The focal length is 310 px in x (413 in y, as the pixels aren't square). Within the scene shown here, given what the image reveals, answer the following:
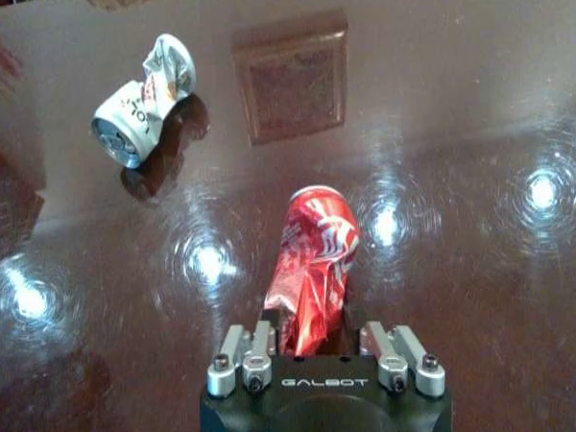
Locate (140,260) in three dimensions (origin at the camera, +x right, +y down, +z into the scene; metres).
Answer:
(-0.128, 0.029, 0.274)

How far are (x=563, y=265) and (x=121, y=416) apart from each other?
1.077 feet

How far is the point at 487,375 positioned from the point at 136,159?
33.8 centimetres

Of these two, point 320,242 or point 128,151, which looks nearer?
point 320,242

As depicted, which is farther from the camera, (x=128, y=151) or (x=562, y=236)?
(x=128, y=151)

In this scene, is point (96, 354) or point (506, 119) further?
point (506, 119)

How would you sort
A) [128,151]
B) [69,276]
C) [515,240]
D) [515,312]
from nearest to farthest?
[515,312] → [515,240] → [69,276] → [128,151]

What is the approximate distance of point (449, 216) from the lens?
257 mm

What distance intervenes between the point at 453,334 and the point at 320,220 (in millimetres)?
111

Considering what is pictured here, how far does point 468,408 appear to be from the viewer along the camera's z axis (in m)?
0.19

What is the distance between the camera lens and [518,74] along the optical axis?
326mm

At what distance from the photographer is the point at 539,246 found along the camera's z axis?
0.23 m

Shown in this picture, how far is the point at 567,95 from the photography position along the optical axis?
0.30m

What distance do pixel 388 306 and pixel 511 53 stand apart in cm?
28.2

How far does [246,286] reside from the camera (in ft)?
0.82

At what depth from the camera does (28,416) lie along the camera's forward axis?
223mm

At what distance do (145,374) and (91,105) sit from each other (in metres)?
0.29

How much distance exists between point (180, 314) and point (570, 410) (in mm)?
265

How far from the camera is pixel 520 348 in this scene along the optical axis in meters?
0.20

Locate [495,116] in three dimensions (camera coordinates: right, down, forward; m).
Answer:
(0.210, -0.075, 0.305)

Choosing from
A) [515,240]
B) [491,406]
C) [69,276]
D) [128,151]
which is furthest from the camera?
[128,151]

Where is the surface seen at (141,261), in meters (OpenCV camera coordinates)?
(-0.127, 0.029, 0.273)

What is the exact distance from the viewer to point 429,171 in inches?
11.18
